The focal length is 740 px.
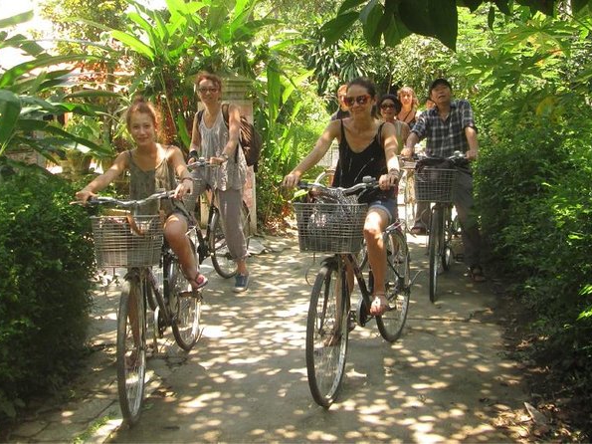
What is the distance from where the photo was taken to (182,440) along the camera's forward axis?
4.24m

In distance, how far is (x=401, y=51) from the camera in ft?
70.0

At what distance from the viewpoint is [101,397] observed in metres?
4.86

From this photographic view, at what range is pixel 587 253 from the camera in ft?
13.5

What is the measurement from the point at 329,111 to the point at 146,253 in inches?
816

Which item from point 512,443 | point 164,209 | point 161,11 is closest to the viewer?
point 512,443

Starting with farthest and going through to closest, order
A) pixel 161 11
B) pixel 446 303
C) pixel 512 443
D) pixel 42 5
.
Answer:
1. pixel 42 5
2. pixel 161 11
3. pixel 446 303
4. pixel 512 443

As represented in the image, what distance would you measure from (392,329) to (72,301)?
2.47 m

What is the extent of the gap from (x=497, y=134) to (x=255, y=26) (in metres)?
3.31

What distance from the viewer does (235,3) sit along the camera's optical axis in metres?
9.28

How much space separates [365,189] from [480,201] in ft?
9.56

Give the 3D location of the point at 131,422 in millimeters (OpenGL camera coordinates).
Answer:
(-958, -1170, -4329)

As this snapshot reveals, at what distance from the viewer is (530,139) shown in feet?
22.9

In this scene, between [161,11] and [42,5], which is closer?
[161,11]

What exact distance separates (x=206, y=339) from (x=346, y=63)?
20.7m

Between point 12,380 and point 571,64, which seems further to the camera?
point 571,64

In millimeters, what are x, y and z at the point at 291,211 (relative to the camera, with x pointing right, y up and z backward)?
(-79, 166, -11775)

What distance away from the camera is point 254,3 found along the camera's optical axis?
931cm

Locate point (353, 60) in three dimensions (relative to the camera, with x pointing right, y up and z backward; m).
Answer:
(1.98, 5.56, -25.40)

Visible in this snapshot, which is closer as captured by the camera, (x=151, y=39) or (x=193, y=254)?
(x=193, y=254)

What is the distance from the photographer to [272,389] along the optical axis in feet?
16.3

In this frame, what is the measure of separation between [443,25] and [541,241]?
313 centimetres

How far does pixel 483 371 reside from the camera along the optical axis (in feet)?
17.2
